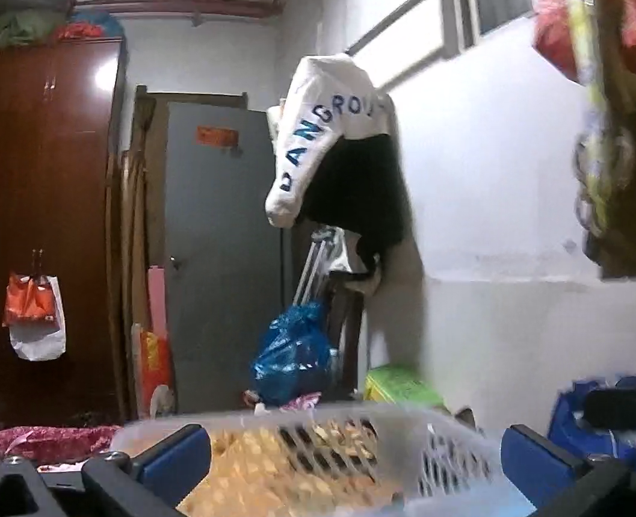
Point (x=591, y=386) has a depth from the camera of 0.7 m.
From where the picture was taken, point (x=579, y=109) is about 0.8 m away.
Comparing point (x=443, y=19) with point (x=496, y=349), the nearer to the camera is point (x=496, y=349).
